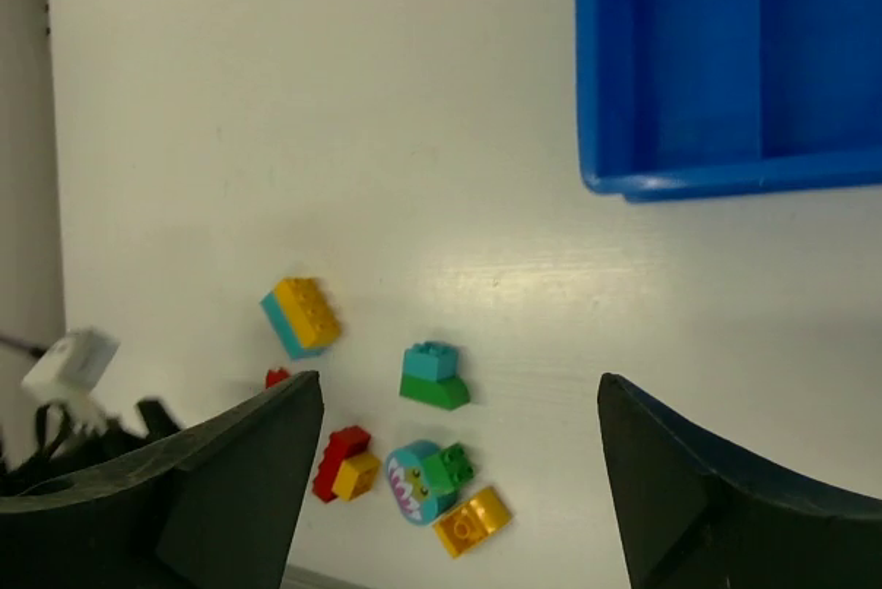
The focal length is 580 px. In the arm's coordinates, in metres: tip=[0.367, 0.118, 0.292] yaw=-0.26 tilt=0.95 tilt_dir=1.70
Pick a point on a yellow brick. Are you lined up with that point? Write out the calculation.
Yellow brick: pixel (358, 471)
Spot straight below the gripper: (664, 334)
Error right in the picture: about -0.242 m
Error up in the picture: about -0.118 m
Picture right, in the arm's axes = (cos(yaw), sin(yaw)) = (cos(-0.26), sin(-0.26)) = (0.966, -0.257)
Picture up, in the arm's axes = (-sin(yaw), cos(yaw)) = (0.257, 0.966)
Move = error right * picture right + error up * picture up = -0.242 * (0.966, -0.257) + (-0.118) * (0.257, 0.966) = (-0.264, -0.052) m
New position = tip + move = (0.367, 0.118) + (-0.264, -0.052) = (0.103, 0.066) m
Distance to move = sqrt((-0.264)^2 + (-0.052)^2) = 0.269 m
Lined up (within 0.02 m)? 0.269 >= 0.02, so no
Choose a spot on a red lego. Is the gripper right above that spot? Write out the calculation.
Red lego: pixel (348, 442)
Spot straight below the gripper: (664, 334)
Error right in the picture: about -0.253 m
Error up in the picture: about -0.095 m
Picture right, in the arm's axes = (cos(yaw), sin(yaw)) = (cos(-0.26), sin(-0.26)) = (0.966, -0.257)
Picture up, in the arm's axes = (-sin(yaw), cos(yaw)) = (0.257, 0.966)
Move = error right * picture right + error up * picture up = -0.253 * (0.966, -0.257) + (-0.095) * (0.257, 0.966) = (-0.269, -0.027) m
New position = tip + move = (0.367, 0.118) + (-0.269, -0.027) = (0.098, 0.091) m
Distance to move = sqrt((-0.269)^2 + (-0.027)^2) = 0.270 m
Lined up (within 0.02 m)? 0.270 >= 0.02, so no
